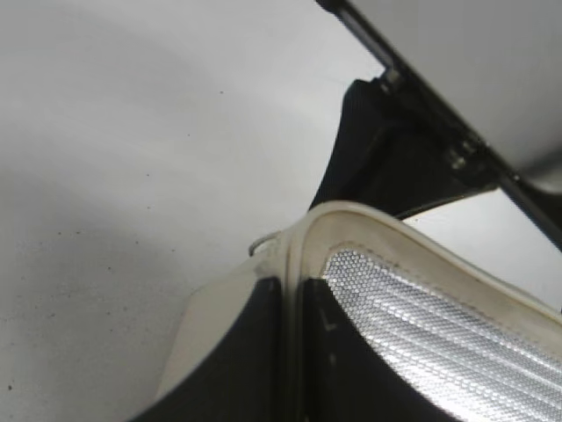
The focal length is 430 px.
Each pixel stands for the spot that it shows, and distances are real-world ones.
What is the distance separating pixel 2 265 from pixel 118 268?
0.05 metres

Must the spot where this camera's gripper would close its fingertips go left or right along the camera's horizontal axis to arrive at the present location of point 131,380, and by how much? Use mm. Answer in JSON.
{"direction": "left", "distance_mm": 77}

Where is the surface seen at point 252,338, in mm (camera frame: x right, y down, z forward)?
(-6, 28, 86)

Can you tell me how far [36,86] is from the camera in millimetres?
247

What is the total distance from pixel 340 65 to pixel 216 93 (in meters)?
0.10

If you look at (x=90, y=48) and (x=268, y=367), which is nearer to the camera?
(x=268, y=367)

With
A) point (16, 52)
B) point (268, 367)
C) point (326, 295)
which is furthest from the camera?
point (16, 52)

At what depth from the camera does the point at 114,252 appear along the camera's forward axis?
23.4cm

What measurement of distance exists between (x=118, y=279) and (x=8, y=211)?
0.212 feet

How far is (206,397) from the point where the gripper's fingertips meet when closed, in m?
0.06

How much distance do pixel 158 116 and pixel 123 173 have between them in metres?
0.04

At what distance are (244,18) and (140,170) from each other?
0.449 ft

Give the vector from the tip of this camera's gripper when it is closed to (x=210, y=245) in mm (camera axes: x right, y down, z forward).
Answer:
(-44, -3, 132)

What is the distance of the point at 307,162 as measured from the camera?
291mm

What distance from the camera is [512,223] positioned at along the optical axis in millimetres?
333

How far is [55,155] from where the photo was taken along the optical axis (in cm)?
23.9

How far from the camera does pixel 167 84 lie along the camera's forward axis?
0.897ft

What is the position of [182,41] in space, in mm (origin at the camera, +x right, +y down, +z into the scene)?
(-65, -102, 286)

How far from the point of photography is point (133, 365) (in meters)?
0.22

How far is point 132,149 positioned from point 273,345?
0.643 ft

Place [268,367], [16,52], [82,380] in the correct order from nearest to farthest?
1. [268,367]
2. [82,380]
3. [16,52]

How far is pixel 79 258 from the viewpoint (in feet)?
0.75

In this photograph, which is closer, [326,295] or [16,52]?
[326,295]

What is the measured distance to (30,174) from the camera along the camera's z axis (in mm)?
232

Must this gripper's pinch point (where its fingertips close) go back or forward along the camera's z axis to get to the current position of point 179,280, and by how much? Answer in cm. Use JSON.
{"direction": "forward", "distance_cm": 12.0}

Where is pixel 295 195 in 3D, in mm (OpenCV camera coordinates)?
(9, -1, 280)

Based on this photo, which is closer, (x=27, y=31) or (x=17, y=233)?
(x=17, y=233)
